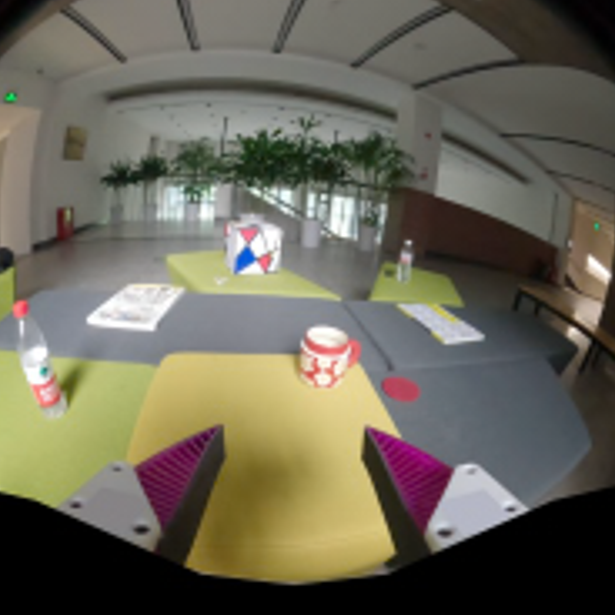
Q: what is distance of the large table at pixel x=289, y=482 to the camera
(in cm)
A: 32.8 cm
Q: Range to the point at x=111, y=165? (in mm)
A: 4888 mm
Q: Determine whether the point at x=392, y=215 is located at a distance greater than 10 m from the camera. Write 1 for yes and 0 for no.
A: 0
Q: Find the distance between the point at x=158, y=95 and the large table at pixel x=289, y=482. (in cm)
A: 698.3 cm
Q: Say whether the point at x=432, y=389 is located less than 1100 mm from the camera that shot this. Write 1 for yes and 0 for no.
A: 1
